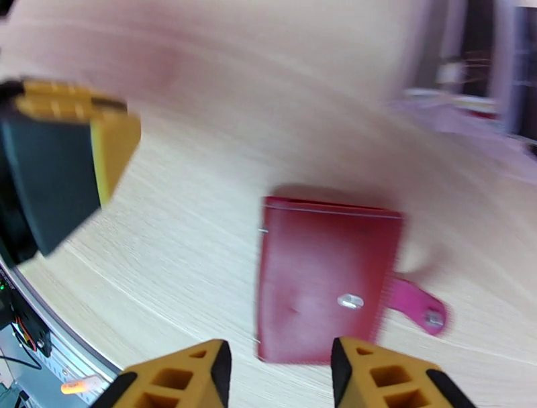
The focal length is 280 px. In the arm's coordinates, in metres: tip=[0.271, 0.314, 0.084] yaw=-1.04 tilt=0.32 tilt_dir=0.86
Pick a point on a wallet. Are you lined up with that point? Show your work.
Wallet: at (329, 282)
Where the gripper would land: (294, 280)
Error right in the picture ≈ 0.019 m
Error up in the picture ≈ -0.001 m
Picture right, in the arm's axes = (cos(yaw), sin(yaw)) = (cos(-1.04), sin(-1.04)) = (0.506, -0.862)
Picture up, in the arm's axes = (-sin(yaw), cos(yaw)) = (0.862, 0.506)
Move = error right × picture right + error up × picture up = 0.019 × (0.506, -0.862) + (-0.001) × (0.862, 0.506) = (0.009, -0.017) m
New position = tip + move = (0.271, 0.314) + (0.009, -0.017) = (0.280, 0.297) m
Distance to move = √(0.009² + (-0.017)²) = 0.019 m
Lined up (within 0.02 m)? 0.019 < 0.02, so yes
